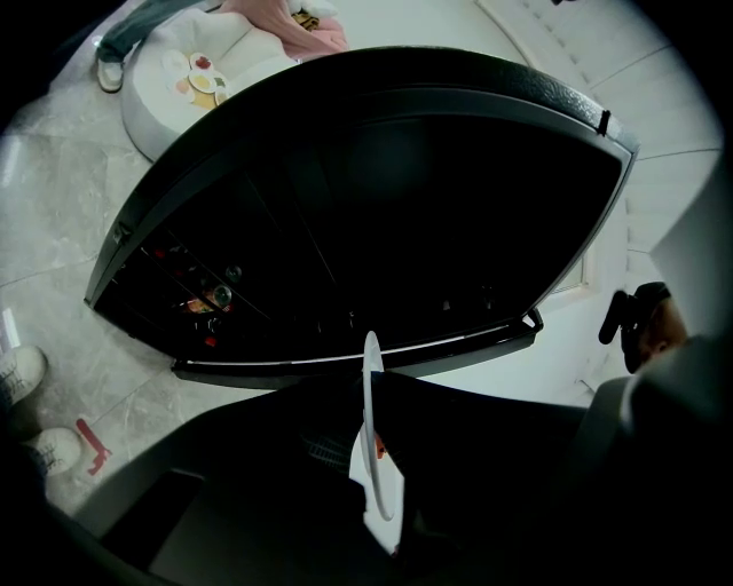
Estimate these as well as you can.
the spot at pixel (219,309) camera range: 30.3 centimetres.
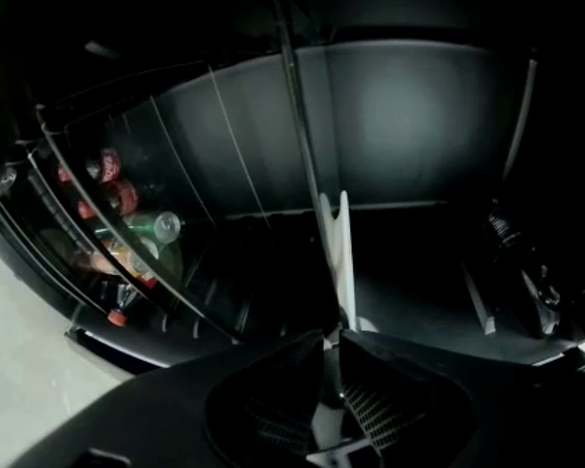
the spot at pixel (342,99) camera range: 25.6 centimetres.
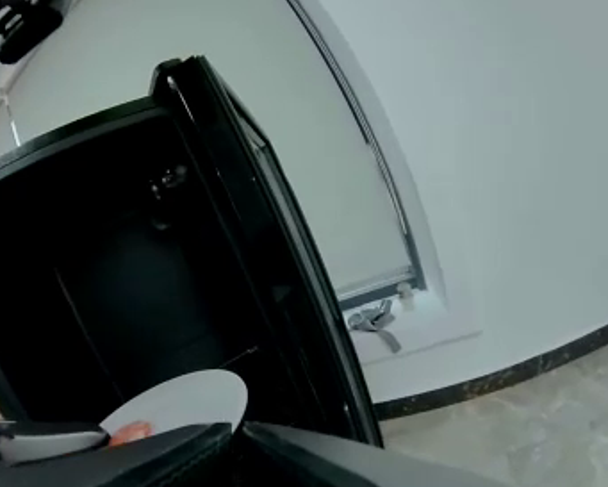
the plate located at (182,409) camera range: 17.0 centimetres.
